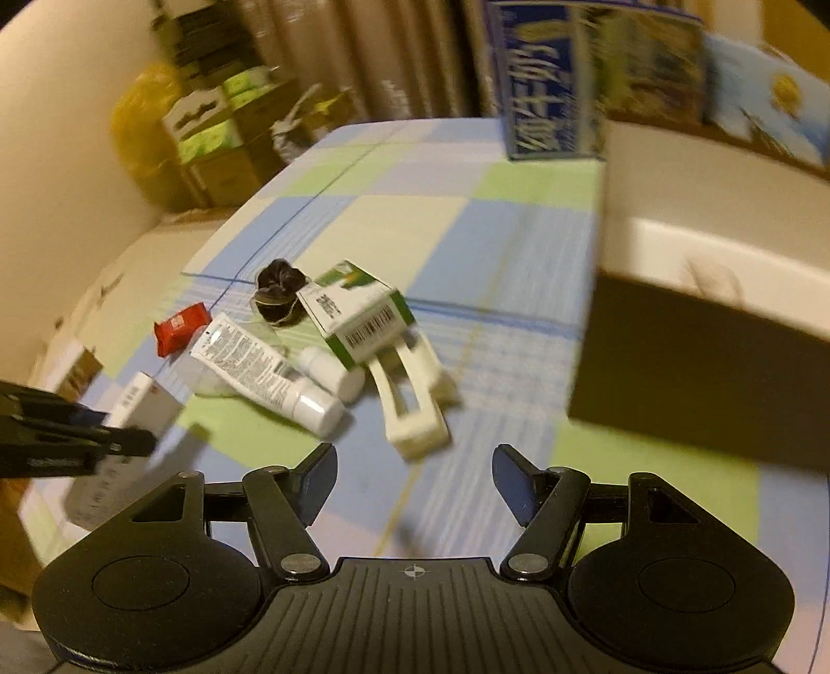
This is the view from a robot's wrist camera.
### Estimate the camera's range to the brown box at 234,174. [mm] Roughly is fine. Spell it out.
one thousand twenty-eight millimetres

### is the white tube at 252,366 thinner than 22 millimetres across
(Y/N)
N

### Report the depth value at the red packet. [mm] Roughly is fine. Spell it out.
three hundred thirty-six millimetres

